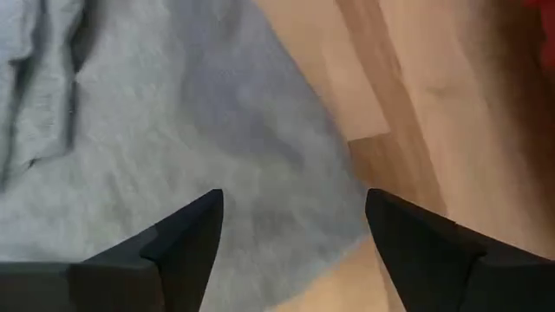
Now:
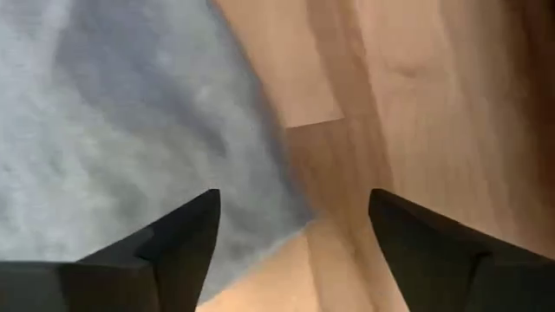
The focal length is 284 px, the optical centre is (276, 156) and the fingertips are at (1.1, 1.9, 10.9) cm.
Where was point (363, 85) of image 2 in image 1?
[405, 102]
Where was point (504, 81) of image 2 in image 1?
[509, 93]
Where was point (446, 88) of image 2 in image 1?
[472, 103]
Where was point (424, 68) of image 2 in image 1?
[451, 86]
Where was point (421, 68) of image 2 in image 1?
[448, 87]
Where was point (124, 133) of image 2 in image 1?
[222, 155]
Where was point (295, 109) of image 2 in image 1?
[352, 125]
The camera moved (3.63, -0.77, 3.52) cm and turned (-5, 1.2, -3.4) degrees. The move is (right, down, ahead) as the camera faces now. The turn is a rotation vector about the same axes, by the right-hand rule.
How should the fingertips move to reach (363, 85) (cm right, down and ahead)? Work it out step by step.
Same point in image 1: (405, 102)
Lens distortion: small
Corrected for the turn = (405, 102) rotated by (5, -1.2, 3.4) degrees = (404, 84)
Shift in x = 404 - 363 = 41 px
Pixels from centre = 404 - 276 = 128 px
Depth = (focal length * move right - pixels from centre * move ahead) / shift = (284 * 3.63 - 128 * 3.52) / 41 = (1030.92 - 450.56) / 41 = 580.36 / 41 = 14.2 cm
Right of the camera = (x - centre x) * depth / focal length = (363 - 276) * 14.2 / 284 = 4.3 cm
Down from the camera = (y - centre y) * depth / focal length = (85 - 156) * 14.2 / 284 = -3.5 cm
Offset = (right, down, depth) - fingertips = (4.3, -3.5, 14.2) - (1.1, 1.9, 10.9) = (3.2, -5.4, 3.3) cm
Between the fingers? no
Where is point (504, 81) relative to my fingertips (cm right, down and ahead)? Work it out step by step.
Same point in image 1: (509, 93)
Lens distortion: small
Corrected for the turn = (509, 93) rotated by (5, -1.2, 3.4) degrees = (508, 82)
Shift in x = 508 - 504 = 4 px, too small to triangulate
Estimated depth ~ 14.3 cm
Right of the camera ~ 11.7 cm
Down from the camera ~ -3.9 cm
Offset = (right, down, depth) - fingertips = (11.7, -3.9, 14.3) - (1.1, 1.9, 10.9) = (10.6, -5.8, 3.4) cm
Between the fingers? no
